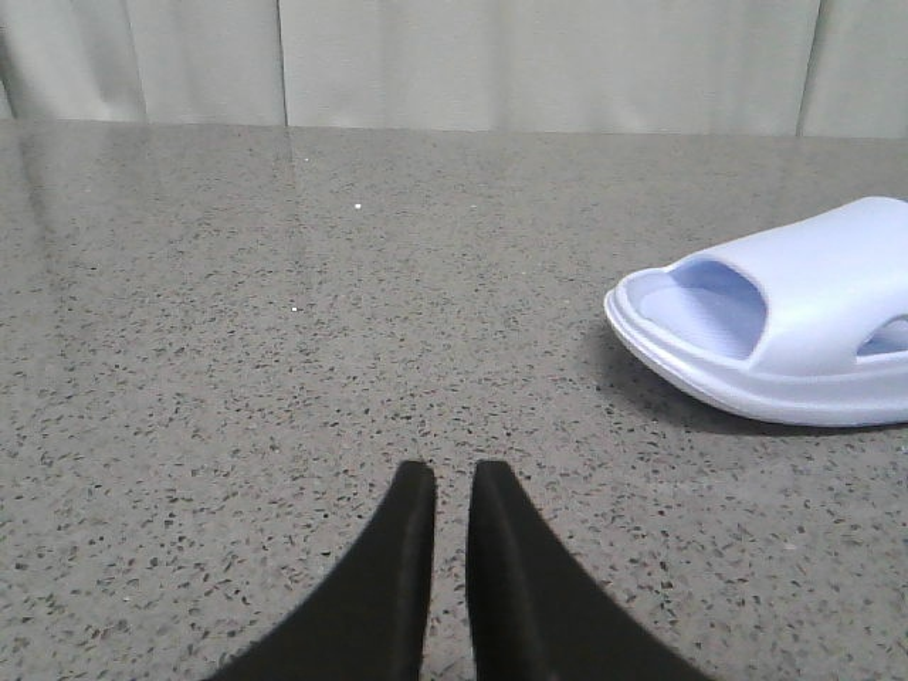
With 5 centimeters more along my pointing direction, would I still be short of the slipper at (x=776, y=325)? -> yes
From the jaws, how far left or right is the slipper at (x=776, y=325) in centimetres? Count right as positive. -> +10.9
